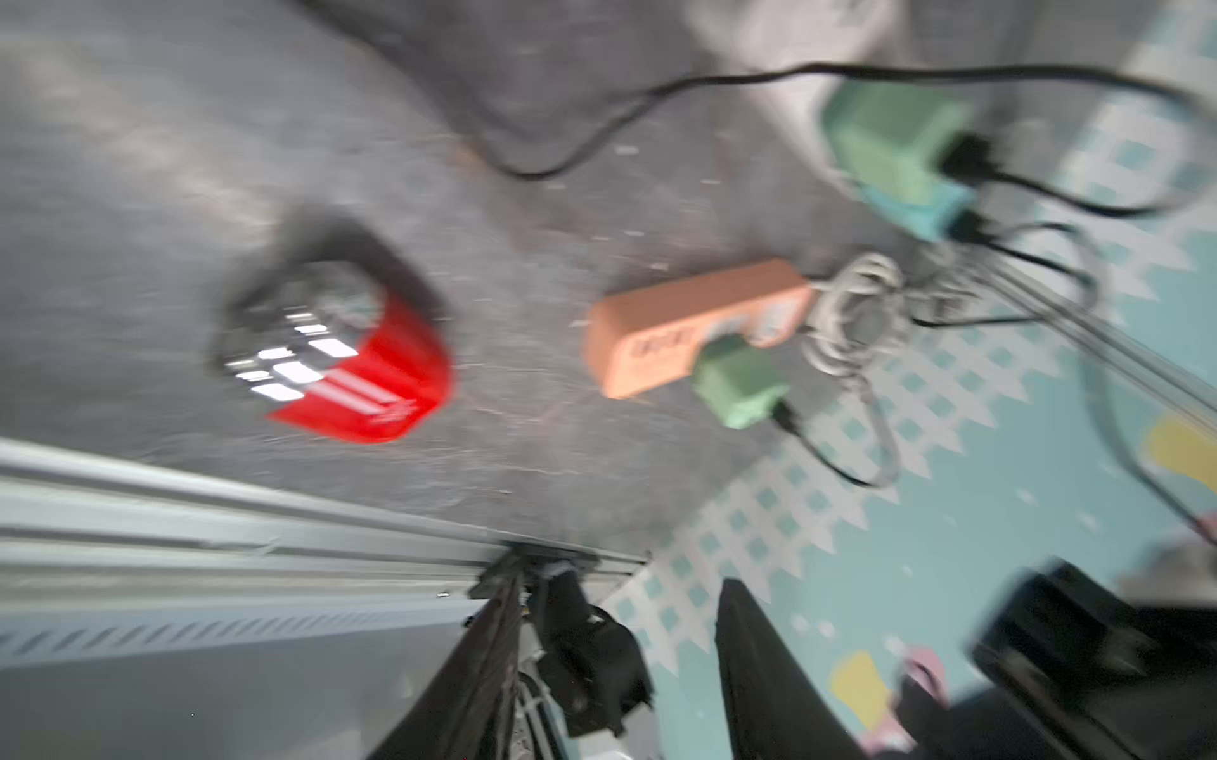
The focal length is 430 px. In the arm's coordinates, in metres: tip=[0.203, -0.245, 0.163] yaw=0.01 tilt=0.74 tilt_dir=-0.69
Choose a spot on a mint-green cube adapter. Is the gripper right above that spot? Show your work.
Mint-green cube adapter: pixel (741, 386)
Spot straight below the gripper: (411, 263)
Gap right in the picture: about 0.129 m
Gap up in the picture: about -0.091 m
Picture right, in the arm's axes = (cos(yaw), sin(yaw)) = (cos(0.01), sin(0.01)) = (1.000, 0.010)
Picture up, in the arm's axes = (-sin(yaw), cos(yaw)) = (-0.010, 1.000)
Move = gap right * picture right + gap up * picture up = 0.129 * (1.000, 0.010) + (-0.091) * (-0.010, 1.000) = (0.130, -0.090) m
Target = tip + move = (0.203, -0.245) + (0.130, -0.090) = (0.333, -0.335) m
Length of the move = sqrt(0.130^2 + (-0.090)^2) = 0.158 m
Lined up (within 0.02 m)? 0.158 >= 0.02, so no
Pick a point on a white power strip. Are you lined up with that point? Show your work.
White power strip: pixel (758, 33)
Spot straight below the gripper: (411, 263)
Gap right in the picture: about 0.125 m
Gap up in the picture: about 0.058 m
Picture right, in the arm's axes = (cos(yaw), sin(yaw)) = (cos(0.01), sin(0.01)) = (1.000, 0.010)
Picture up, in the arm's axes = (-sin(yaw), cos(yaw)) = (-0.010, 1.000)
Move = gap right * picture right + gap up * picture up = 0.125 * (1.000, 0.010) + 0.058 * (-0.010, 1.000) = (0.124, 0.059) m
Target = tip + move = (0.203, -0.245) + (0.124, 0.059) = (0.327, -0.186) m
Length of the move = sqrt(0.124^2 + 0.059^2) = 0.137 m
Lined up (within 0.02 m)? 0.137 >= 0.02, so no
